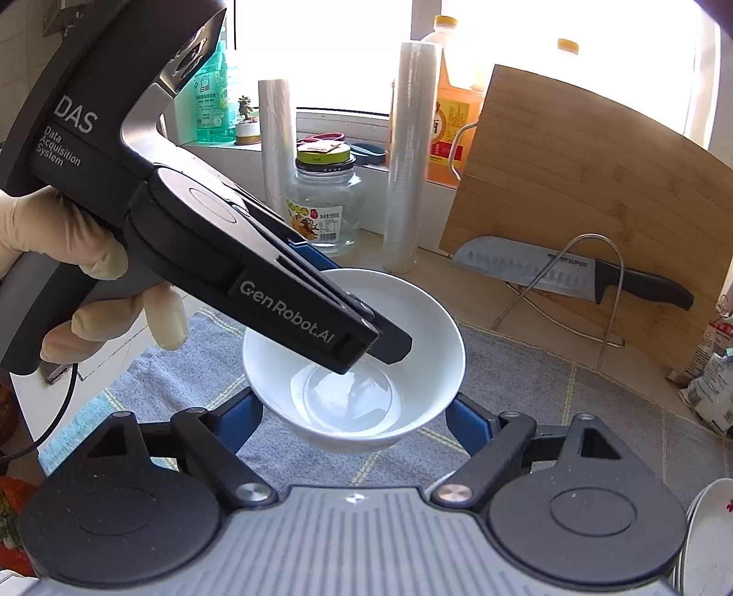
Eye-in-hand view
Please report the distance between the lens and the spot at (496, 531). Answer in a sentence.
The distance between the camera and the spot at (496, 531) comes out to 0.042 metres.
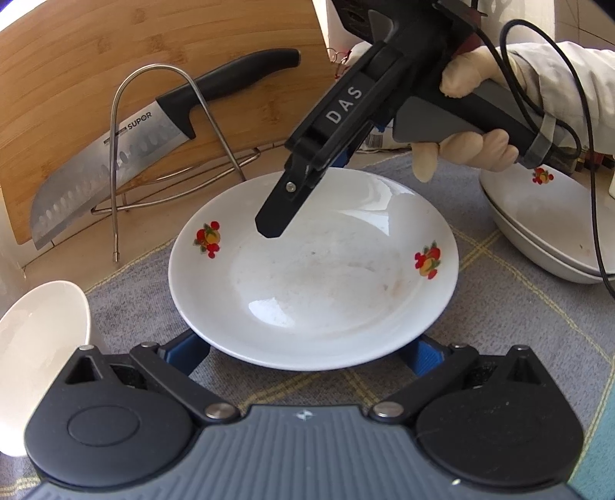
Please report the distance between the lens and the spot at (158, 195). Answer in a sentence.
The distance between the camera and the spot at (158, 195) comes out to 0.290 metres.
